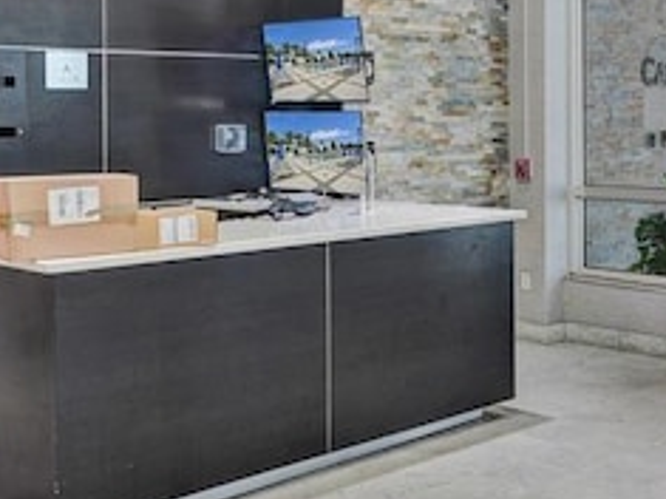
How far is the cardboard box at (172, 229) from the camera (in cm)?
443.4
